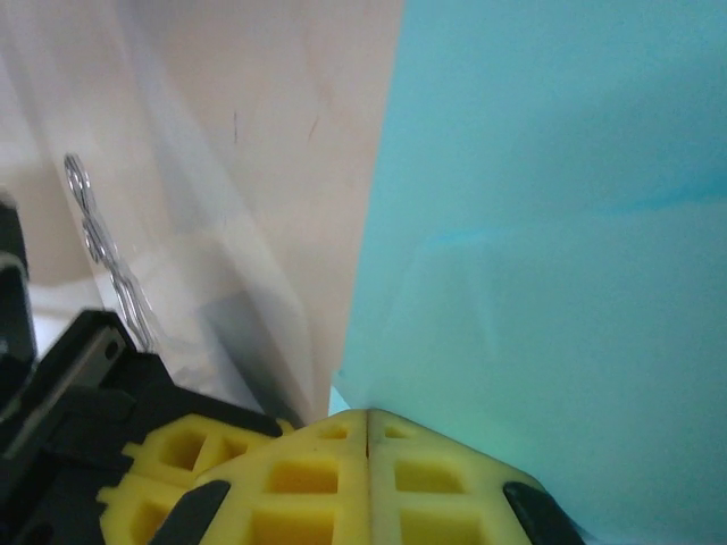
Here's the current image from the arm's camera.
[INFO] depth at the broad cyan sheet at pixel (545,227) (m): 0.052
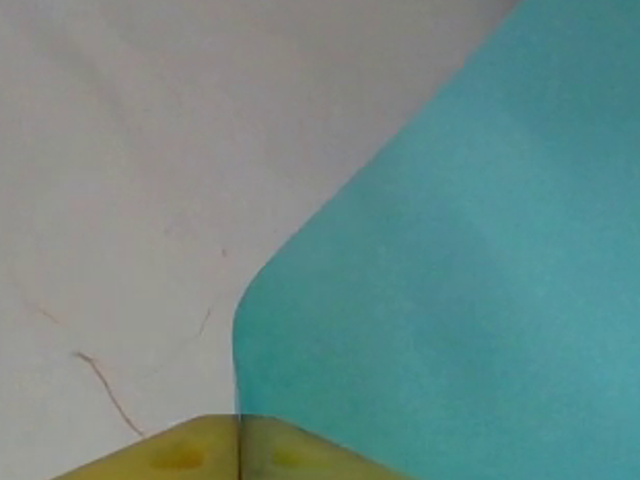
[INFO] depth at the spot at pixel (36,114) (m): 0.203
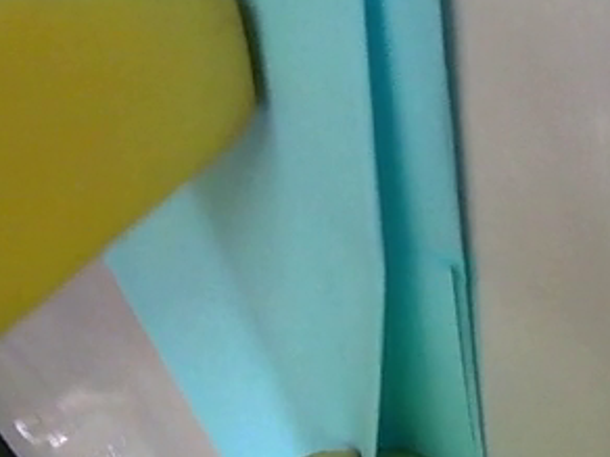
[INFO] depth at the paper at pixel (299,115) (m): 0.078
